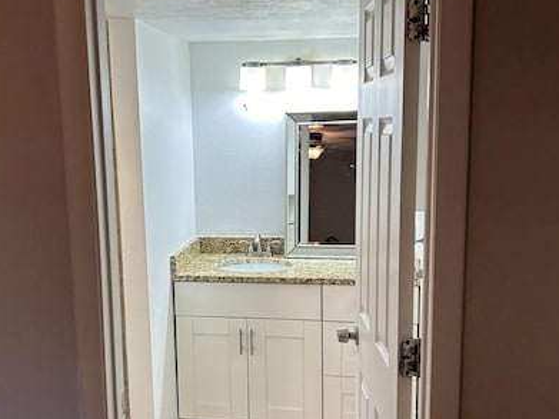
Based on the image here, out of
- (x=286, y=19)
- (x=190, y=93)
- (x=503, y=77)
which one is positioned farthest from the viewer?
(x=190, y=93)

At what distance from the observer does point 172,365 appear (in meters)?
3.19

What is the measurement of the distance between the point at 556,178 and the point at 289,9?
156 cm

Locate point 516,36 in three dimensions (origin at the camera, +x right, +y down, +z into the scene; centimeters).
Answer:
(42, -31, 124)

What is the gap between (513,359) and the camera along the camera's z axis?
4.36 feet

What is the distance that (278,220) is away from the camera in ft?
12.3

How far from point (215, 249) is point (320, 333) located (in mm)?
910

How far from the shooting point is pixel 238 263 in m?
3.57

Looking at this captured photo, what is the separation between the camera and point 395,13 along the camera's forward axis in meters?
1.46

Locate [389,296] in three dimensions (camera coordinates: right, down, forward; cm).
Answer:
(25, 20, 156)

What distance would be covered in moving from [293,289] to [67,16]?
207 centimetres

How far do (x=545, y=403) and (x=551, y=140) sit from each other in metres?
0.51

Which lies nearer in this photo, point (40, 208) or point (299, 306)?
point (40, 208)

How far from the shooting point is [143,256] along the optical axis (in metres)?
2.79

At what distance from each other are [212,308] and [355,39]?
1.57 meters

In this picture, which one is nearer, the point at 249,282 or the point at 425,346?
the point at 425,346

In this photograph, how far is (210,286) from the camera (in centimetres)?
317

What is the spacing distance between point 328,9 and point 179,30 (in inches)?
34.0

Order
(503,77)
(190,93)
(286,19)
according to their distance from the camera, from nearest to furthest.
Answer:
1. (503,77)
2. (286,19)
3. (190,93)

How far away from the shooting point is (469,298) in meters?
1.31

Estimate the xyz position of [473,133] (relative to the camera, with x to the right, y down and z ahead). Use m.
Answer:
(0.36, -0.14, 1.26)

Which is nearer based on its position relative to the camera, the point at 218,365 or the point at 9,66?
the point at 9,66

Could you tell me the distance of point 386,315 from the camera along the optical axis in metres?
1.59
